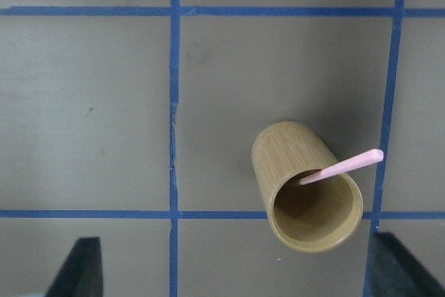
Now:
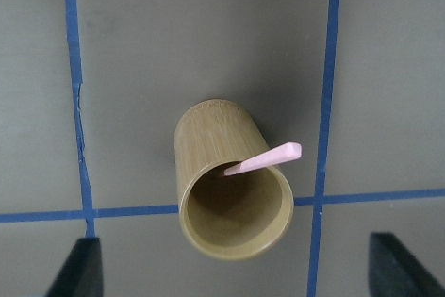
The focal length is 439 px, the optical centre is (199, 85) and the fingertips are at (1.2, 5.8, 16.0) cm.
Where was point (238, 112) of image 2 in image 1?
[310, 132]
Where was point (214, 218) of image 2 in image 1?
[291, 219]
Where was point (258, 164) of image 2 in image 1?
[340, 169]
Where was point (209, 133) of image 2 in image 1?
[290, 147]
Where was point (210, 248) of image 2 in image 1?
[291, 241]
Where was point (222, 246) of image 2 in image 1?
[301, 241]
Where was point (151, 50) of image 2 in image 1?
[237, 78]
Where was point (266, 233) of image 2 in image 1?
[338, 231]
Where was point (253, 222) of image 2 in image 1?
[324, 223]
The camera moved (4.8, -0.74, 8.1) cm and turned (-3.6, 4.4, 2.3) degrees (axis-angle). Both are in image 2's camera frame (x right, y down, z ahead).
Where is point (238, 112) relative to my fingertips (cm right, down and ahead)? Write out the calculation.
In image 1: (310, 132)
Lens distortion: small
Without the rotation = (310, 132) rotated by (3.6, -4.4, -2.3) degrees = (276, 100)
Disparity in x = 276 - 238 = 38 px
Pixels from centre = 276 - 199 = 77 px
Depth = (focal length * move right - pixels from centre * move ahead) / disparity = (439 * 4.8 - 77 * 8.1) / 38 = (2107.2 - 623.7) / 38 = 1483.5 / 38 = 39.0 cm
Right of the camera = (x - centre x) * depth / focal length = (238 - 199) * 39.0 / 439 = 3.5 cm
Down from the camera = (y - centre y) * depth / focal length = (112 - 85) * 39.0 / 439 = 2.4 cm
Offset = (right, down, depth) - fingertips = (3.5, 2.4, 39.0) - (1.2, 5.8, 16.0) = (2.3, -3.4, 23.0) cm
Is that point where the fingertips would close? no
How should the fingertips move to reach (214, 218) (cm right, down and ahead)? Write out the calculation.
In image 1: (291, 219)
Lens distortion: small
Without the rotation = (291, 219) rotated by (3.6, -4.4, -2.3) degrees = (260, 185)
Disparity in x = 260 - 214 = 46 px
Pixels from centre = 260 - 199 = 61 px
Depth = (focal length * move right - pixels from centre * move ahead) / disparity = (439 * 4.8 - 61 * 8.1) / 46 = (2107.2 - 494.1) / 46 = 1613.1 / 46 = 35.1 cm
Right of the camera = (x - centre x) * depth / focal length = (214 - 199) * 35.1 / 439 = 1.2 cm
Down from the camera = (y - centre y) * depth / focal length = (218 - 85) * 35.1 / 439 = 10.6 cm
Offset = (right, down, depth) - fingertips = (1.2, 10.6, 35.1) - (1.2, 5.8, 16.0) = (0.0, 4.8, 19.1) cm
Is that point where the fingertips would close? no
